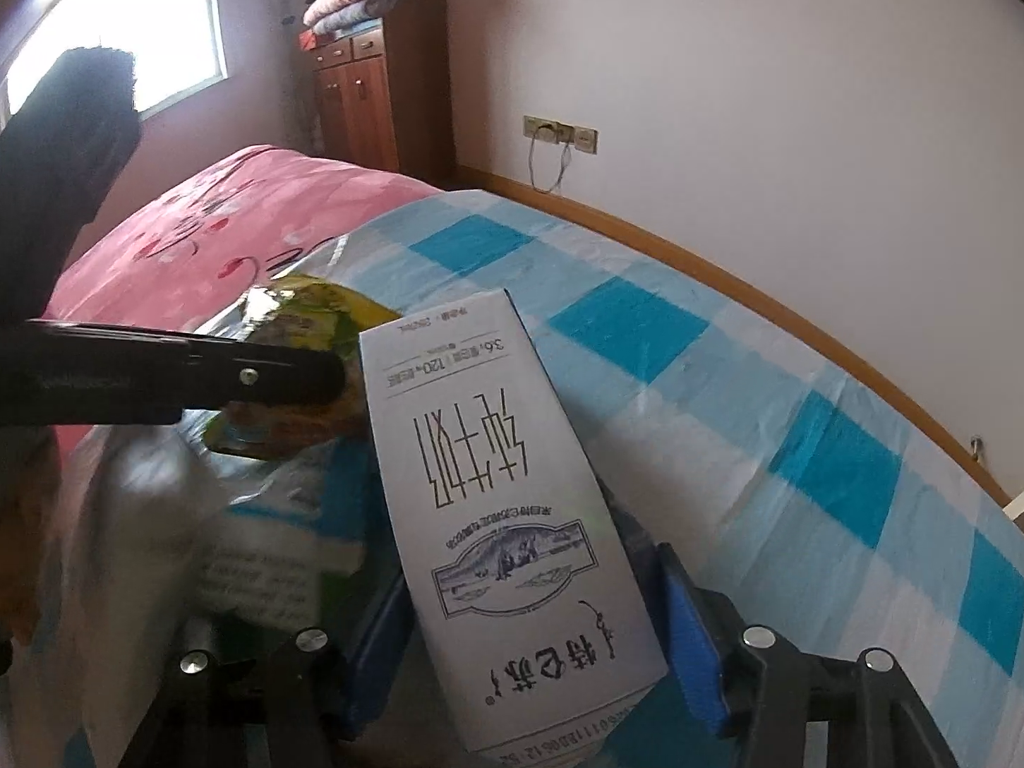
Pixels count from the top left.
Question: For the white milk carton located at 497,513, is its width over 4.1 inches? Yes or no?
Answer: No.

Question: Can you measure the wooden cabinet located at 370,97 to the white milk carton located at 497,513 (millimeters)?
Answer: It's about 2090 millimeters.

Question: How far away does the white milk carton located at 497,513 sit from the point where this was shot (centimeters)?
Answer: About 10.4 centimeters from the camera.

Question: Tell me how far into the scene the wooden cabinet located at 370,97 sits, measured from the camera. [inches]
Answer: Estimated at 52.4 inches.

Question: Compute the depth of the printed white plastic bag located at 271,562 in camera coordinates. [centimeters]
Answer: It's 9.7 centimeters away.

